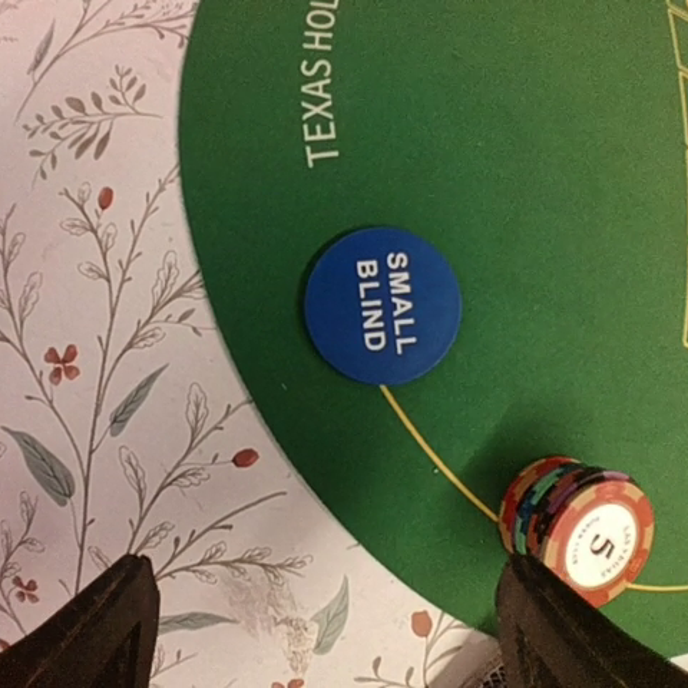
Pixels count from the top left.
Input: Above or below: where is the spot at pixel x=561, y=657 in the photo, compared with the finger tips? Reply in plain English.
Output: In the photo, the spot at pixel x=561, y=657 is below the finger tips.
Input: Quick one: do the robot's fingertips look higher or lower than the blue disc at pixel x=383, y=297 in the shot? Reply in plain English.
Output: In the shot, the robot's fingertips appear lower than the blue disc at pixel x=383, y=297.
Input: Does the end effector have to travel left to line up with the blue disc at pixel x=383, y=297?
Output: No.
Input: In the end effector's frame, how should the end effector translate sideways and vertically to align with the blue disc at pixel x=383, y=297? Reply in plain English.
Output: In gripper coordinates, pointing the fingers straight at the blue disc at pixel x=383, y=297 calls for a shift of 0.6 in to the right and 1.4 in up.
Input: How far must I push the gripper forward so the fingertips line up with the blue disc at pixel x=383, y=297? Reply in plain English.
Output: To be level with the blue disc at pixel x=383, y=297, the gripper must still advance 3.0 in.
